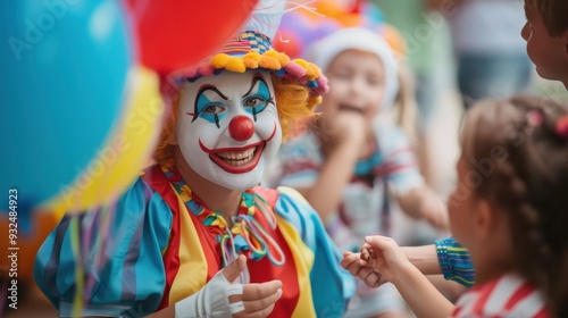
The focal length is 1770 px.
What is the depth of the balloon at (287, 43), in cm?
262.3
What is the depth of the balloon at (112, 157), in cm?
218.1
